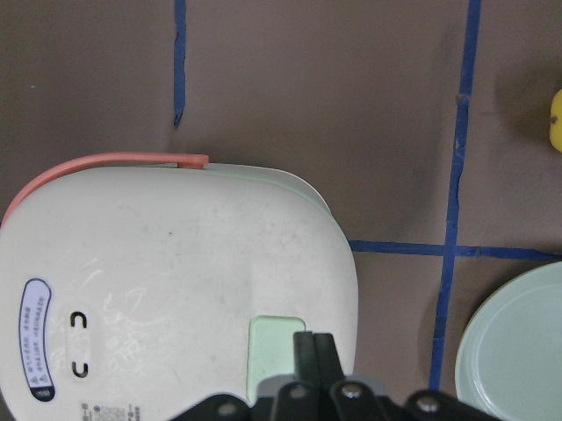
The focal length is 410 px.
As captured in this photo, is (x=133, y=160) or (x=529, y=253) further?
(x=529, y=253)

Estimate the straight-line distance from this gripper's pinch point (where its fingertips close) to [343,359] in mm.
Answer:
39

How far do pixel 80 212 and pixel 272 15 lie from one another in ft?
0.78

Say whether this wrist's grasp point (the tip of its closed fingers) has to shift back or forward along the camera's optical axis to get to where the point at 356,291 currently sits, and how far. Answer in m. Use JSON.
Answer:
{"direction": "forward", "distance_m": 0.040}

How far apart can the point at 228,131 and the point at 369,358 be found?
246mm

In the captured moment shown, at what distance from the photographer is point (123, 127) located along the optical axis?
35.9cm

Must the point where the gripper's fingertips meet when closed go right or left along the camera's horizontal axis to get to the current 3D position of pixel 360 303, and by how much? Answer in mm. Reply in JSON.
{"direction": "right", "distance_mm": 57}

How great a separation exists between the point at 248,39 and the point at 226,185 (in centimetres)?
20.3

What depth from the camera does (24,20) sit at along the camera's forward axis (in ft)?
1.15

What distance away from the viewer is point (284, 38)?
340 millimetres

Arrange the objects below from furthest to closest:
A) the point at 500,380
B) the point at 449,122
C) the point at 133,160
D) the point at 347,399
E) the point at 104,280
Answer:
the point at 500,380 > the point at 449,122 > the point at 133,160 > the point at 104,280 > the point at 347,399

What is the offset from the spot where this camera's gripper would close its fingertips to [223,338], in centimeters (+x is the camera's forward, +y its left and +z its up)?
(2.6, 4.0, 0.0)

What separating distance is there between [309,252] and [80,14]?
12.22 inches

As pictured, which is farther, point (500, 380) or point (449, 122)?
point (500, 380)

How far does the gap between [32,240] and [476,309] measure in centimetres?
34.9

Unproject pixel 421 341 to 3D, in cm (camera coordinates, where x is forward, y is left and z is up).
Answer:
(37.5, -12.4, -12.4)

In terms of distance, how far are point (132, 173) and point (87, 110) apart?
0.681 ft

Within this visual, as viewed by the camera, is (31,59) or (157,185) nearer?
(157,185)

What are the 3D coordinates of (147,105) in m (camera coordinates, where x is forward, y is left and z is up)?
(0.355, 0.121, 0.090)

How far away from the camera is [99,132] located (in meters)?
0.36

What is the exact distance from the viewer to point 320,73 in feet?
1.12

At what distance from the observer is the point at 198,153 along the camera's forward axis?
35.9 cm

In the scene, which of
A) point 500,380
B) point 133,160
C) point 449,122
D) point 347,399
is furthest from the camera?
point 500,380

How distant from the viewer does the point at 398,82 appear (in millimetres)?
339

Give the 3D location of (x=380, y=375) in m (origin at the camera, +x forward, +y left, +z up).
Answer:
(0.382, -0.089, -0.159)

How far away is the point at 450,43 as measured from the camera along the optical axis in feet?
1.09

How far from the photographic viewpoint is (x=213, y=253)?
18.1cm
